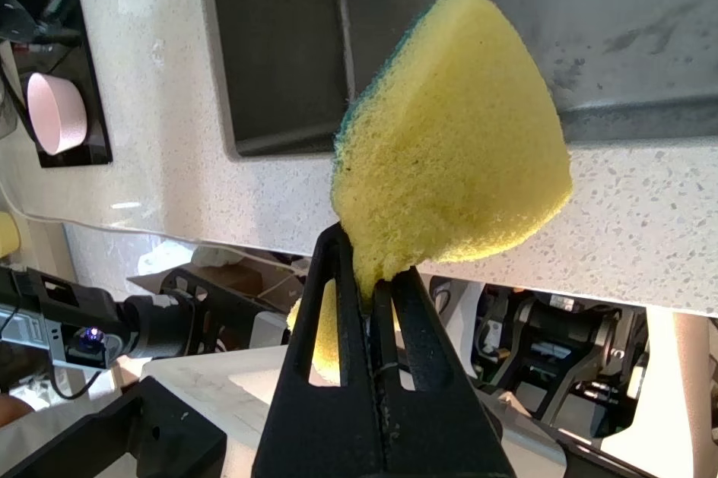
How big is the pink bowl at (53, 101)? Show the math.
Real span ≈ 11.8 cm
Opposite edges: (45, 74), (68, 149)
Span in the image = sqrt((68 - 45)^2 + (149 - 74)^2) = 78 px
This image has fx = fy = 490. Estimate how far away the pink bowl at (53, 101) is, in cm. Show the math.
Distance from the camera = focal length * real span / span in the image = 490 * 11.8 / 78 = 74.1 cm
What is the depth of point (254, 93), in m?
0.580
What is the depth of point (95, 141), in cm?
79.6
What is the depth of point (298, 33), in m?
0.611
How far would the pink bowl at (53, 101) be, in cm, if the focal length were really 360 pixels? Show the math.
Distance from the camera = focal length * real span / span in the image = 360 * 11.8 / 78 = 54.5 cm
